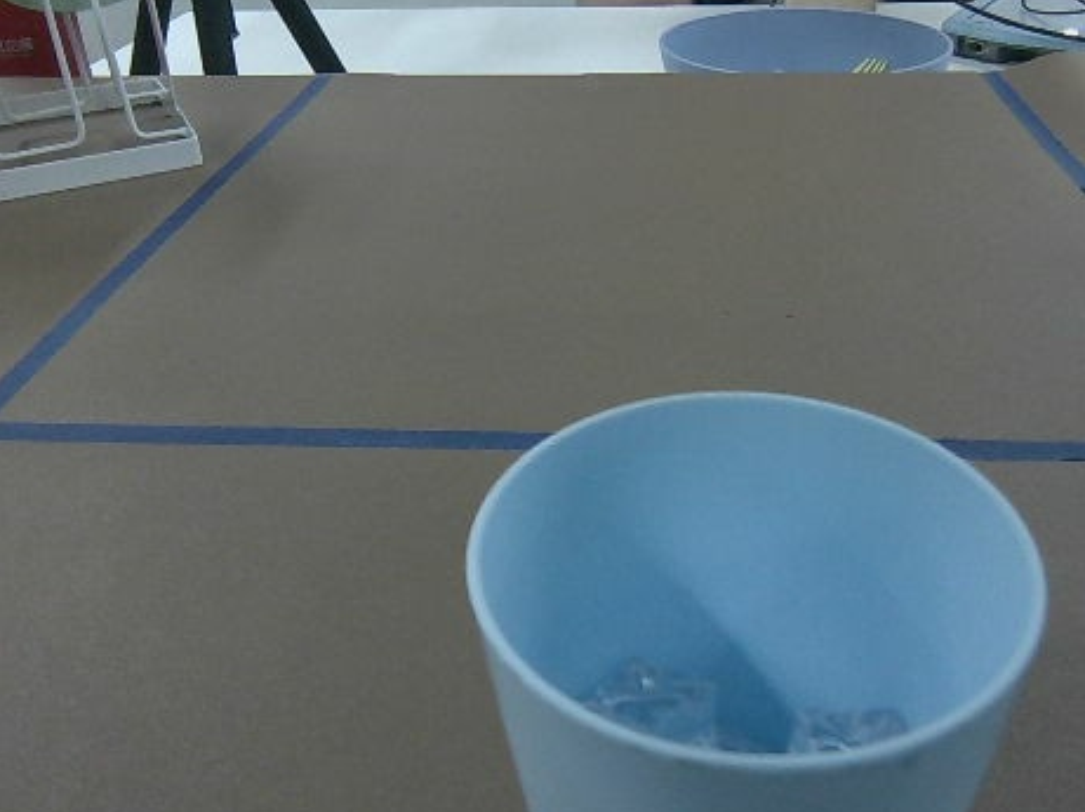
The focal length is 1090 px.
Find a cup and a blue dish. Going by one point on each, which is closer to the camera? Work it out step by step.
Cup: at (794, 563), depth ≈ 19.1 cm
Blue dish: at (820, 41), depth ≈ 82.2 cm
Depths: 19.1 < 82.2
Closer to the camera: cup
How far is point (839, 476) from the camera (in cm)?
18.1
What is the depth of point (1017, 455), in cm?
31.6
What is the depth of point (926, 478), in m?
0.169
